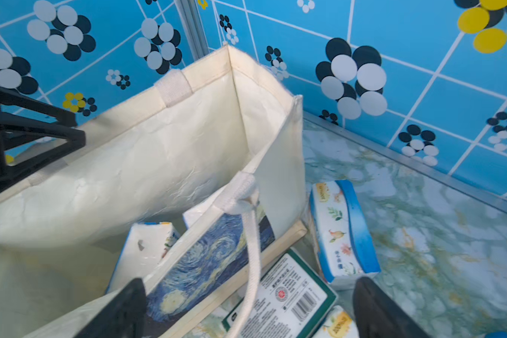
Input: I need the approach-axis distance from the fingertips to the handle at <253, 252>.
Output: About 10.9 centimetres, forward only.
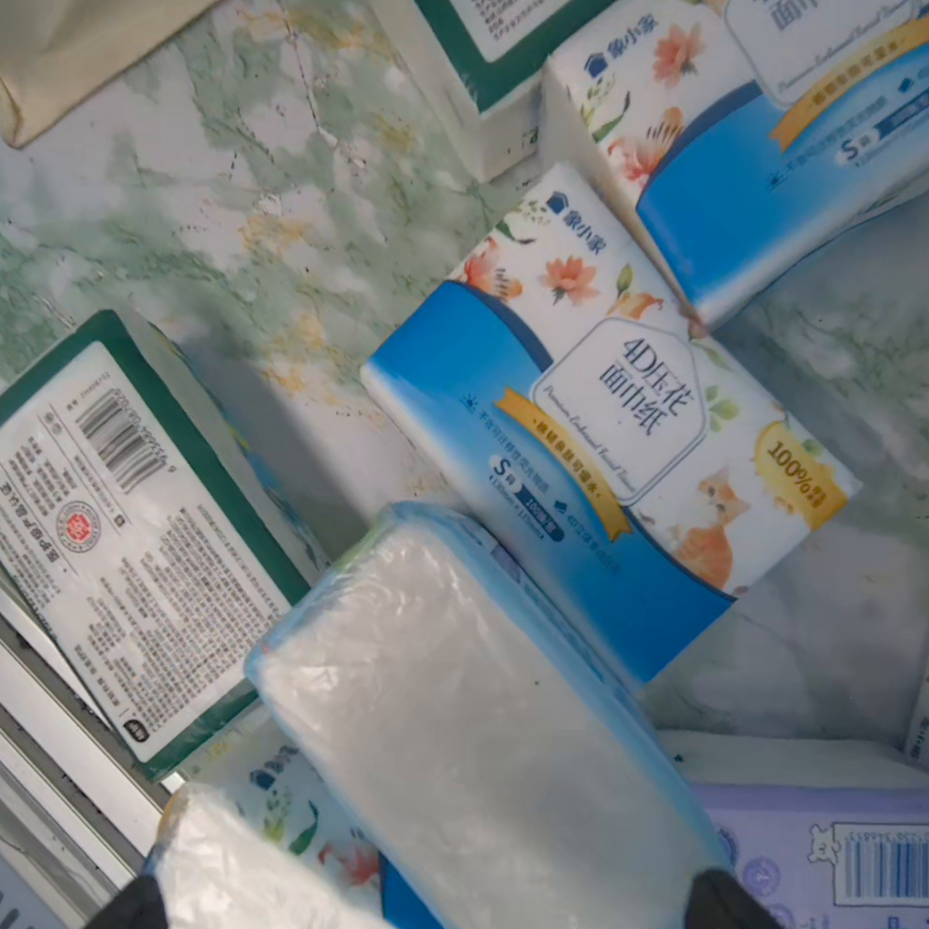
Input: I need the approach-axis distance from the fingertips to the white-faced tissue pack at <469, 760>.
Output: About 3.9 centimetres, forward only.
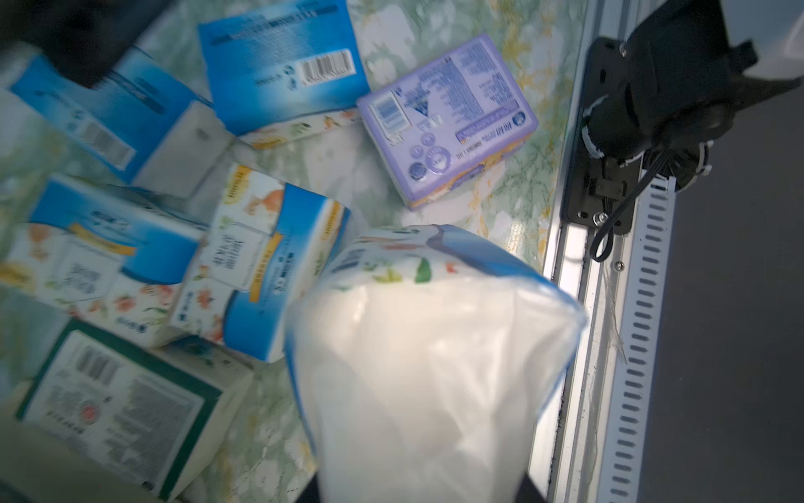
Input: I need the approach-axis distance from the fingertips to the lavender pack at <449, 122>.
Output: About 18.8 centimetres, forward only.
